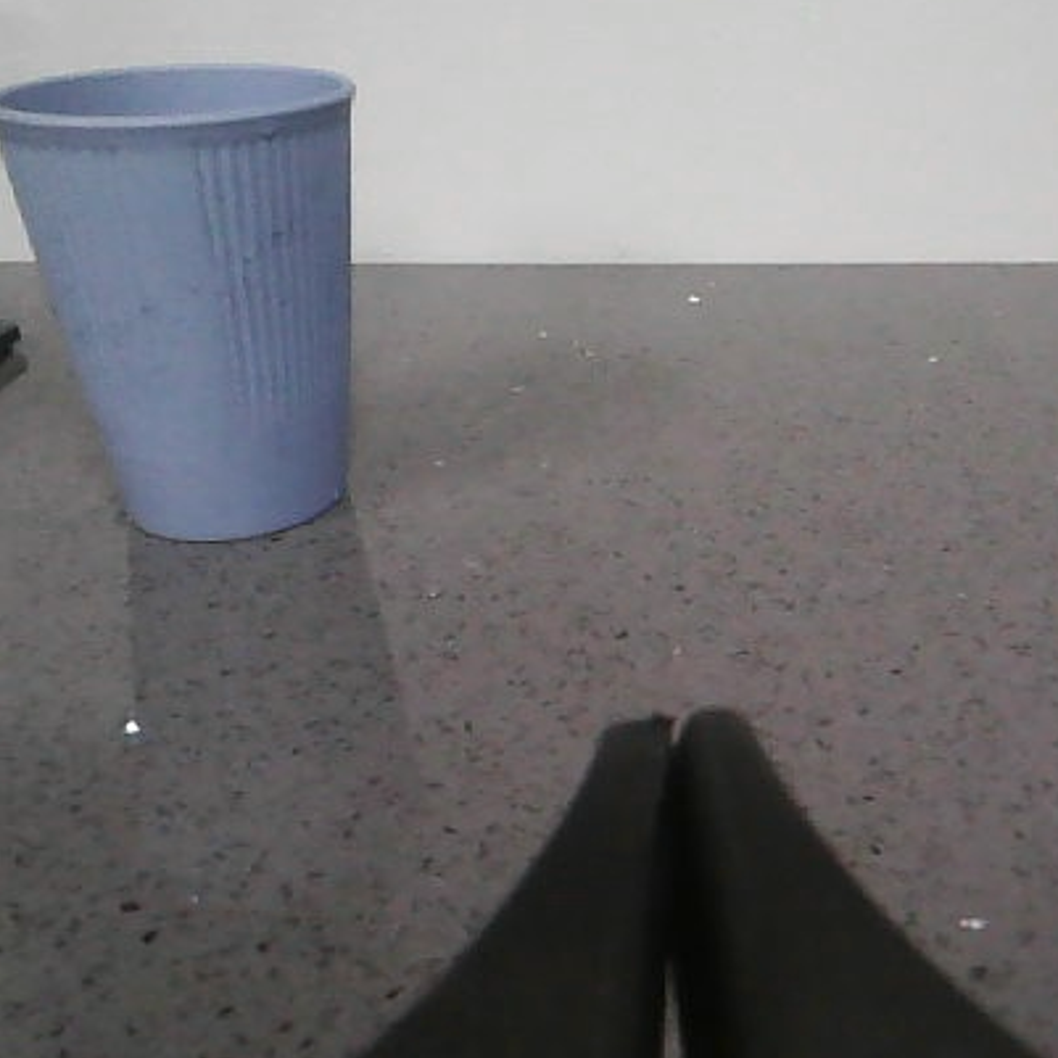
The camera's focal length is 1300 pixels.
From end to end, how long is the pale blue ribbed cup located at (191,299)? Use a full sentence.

The physical length of the pale blue ribbed cup located at (191,299) comes to roughly 12 centimeters.

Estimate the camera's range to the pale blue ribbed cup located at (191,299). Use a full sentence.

The pale blue ribbed cup located at (191,299) is at a depth of 30 centimeters.

